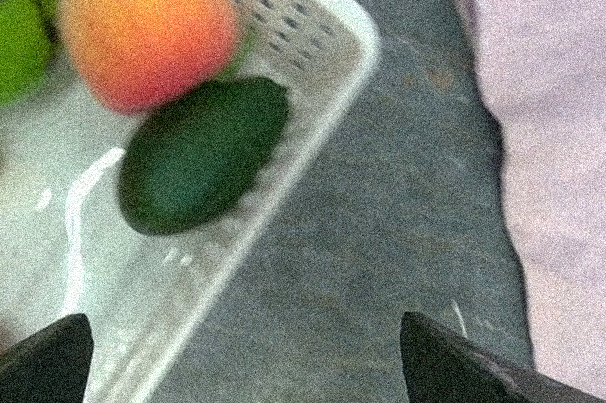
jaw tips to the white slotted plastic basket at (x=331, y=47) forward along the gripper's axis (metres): 0.141
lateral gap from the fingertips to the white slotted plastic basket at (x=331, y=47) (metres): 0.039 right
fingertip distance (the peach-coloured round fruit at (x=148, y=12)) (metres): 0.131
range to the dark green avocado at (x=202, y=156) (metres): 0.235
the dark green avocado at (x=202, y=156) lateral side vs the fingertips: left
